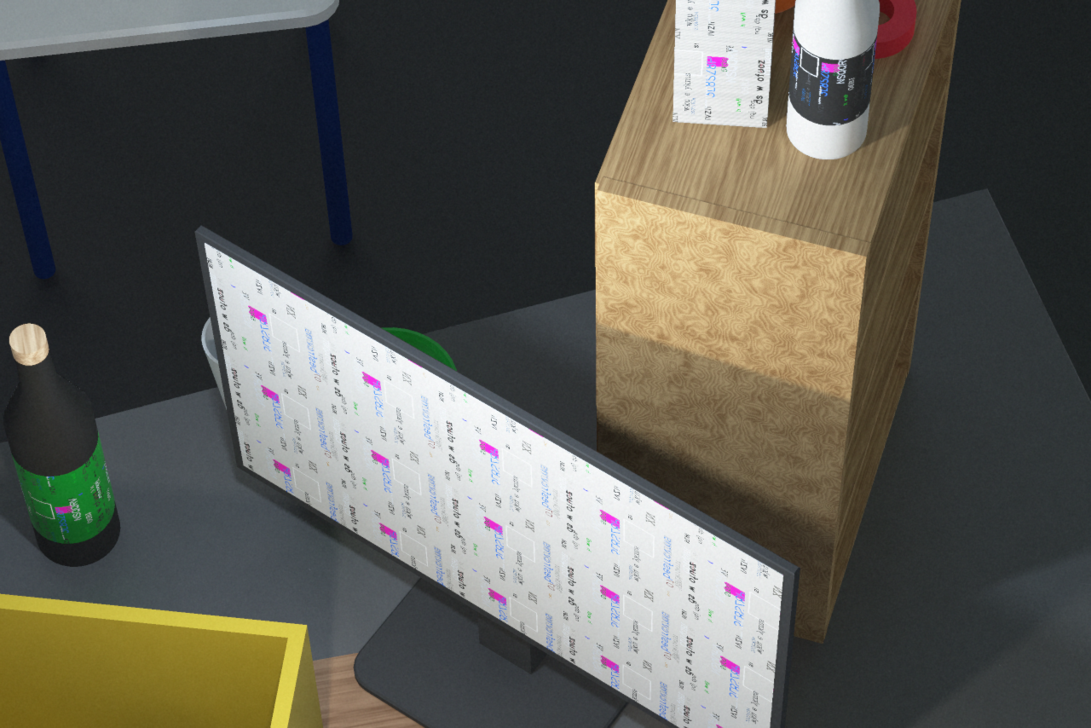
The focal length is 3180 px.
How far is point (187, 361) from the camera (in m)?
3.960
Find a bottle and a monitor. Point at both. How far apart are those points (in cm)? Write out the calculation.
Bottle: pixel (59, 458), depth ≈ 268.6 cm
Monitor: pixel (494, 530), depth ≈ 256.1 cm
Offset across the image ≈ 37.4 cm
Depth offset = 268.6 − 256.1 = 12.5 cm
Distance = √(offset across the image² + depth offset²) = √(37.4² + 12.5²) = 39.4 cm
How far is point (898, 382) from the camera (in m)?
2.912
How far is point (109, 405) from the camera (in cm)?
392.5
